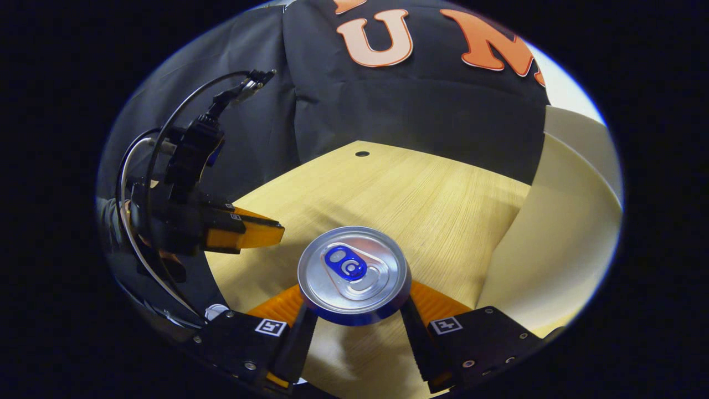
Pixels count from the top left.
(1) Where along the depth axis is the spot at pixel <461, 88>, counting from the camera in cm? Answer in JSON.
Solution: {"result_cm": 32.6}
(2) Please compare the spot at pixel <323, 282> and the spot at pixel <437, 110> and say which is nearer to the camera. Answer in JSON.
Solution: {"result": "spot at pixel <323, 282>"}
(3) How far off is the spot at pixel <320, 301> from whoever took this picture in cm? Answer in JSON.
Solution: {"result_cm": 8.7}
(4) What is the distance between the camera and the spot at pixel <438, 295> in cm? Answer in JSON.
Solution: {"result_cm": 10.2}
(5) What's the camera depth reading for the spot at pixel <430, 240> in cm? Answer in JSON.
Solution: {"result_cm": 28.3}
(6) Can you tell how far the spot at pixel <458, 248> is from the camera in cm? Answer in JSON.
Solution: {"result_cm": 25.6}
